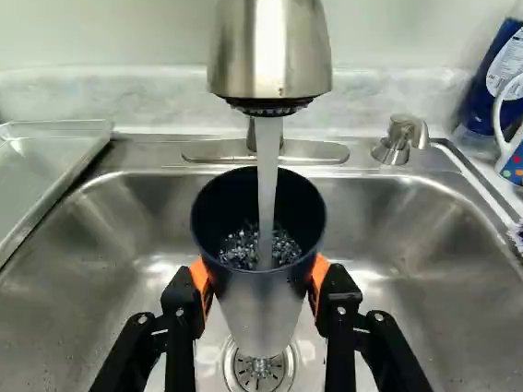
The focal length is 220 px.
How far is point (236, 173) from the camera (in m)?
0.135
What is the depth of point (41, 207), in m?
0.246
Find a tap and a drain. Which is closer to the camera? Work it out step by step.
Tap: pixel (409, 129), depth ~ 28.4 cm
Drain: pixel (259, 382), depth ~ 33.6 cm
Comparison: 28.4 < 33.6
Closer: tap
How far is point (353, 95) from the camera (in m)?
0.354
